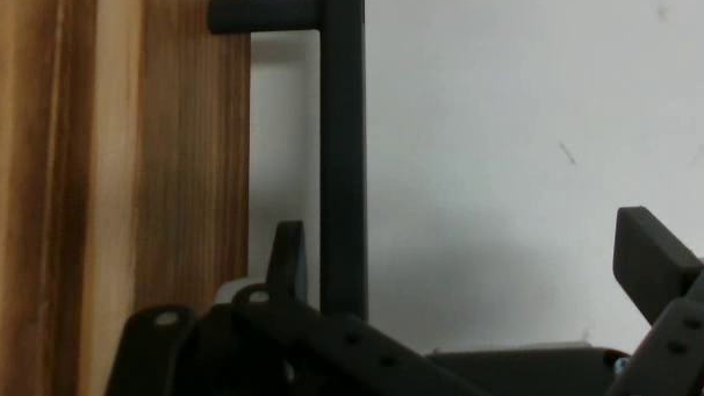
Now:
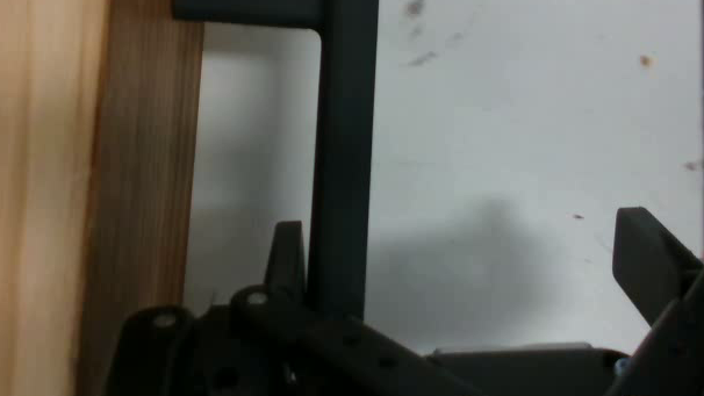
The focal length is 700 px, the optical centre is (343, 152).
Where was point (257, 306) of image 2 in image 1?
on the gripper
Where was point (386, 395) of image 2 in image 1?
on the gripper
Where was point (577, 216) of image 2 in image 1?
out of view
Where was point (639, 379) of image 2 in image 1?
on the gripper
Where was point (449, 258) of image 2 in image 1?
out of view
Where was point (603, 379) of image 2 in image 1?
on the gripper
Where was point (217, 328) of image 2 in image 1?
on the gripper
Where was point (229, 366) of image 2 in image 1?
moved
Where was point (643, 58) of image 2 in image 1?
out of view
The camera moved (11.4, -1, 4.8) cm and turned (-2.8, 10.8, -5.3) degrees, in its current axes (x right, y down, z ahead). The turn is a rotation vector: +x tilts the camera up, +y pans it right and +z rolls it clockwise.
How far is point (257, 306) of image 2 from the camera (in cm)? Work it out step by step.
Same point in image 1: it moves with the camera, so can't triangulate
Depth by eye ≈ 13.2 cm
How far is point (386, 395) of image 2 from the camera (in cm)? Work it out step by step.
Same point in image 1: it moves with the camera, so can't triangulate
Depth by eye ≈ 9.9 cm
